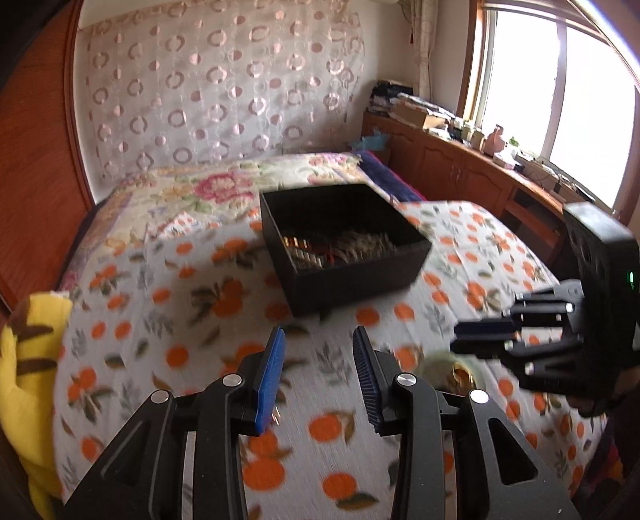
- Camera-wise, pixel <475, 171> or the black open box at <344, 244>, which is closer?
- The black open box at <344, 244>.
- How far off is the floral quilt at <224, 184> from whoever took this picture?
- 97.4 cm.
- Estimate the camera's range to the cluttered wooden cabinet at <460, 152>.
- 119.6 cm.
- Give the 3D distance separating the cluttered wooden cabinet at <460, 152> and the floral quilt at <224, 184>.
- 134.1 cm.
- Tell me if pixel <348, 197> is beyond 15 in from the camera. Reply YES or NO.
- NO.
